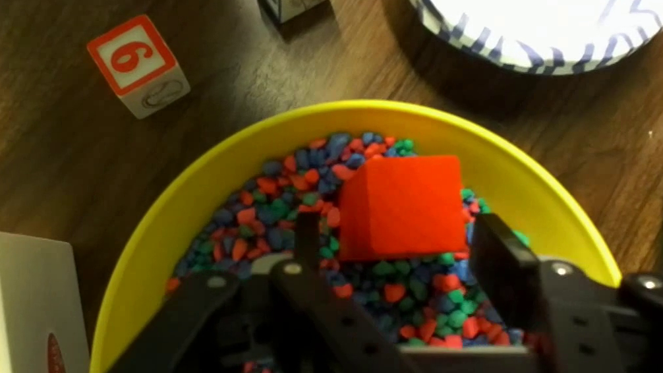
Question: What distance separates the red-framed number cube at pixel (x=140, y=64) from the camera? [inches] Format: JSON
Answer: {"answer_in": 8.2}

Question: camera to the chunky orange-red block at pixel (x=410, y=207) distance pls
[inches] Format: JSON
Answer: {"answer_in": 5.7}

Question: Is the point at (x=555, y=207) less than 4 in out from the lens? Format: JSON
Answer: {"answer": false}

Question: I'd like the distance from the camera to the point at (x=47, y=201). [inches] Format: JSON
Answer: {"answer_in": 8.8}

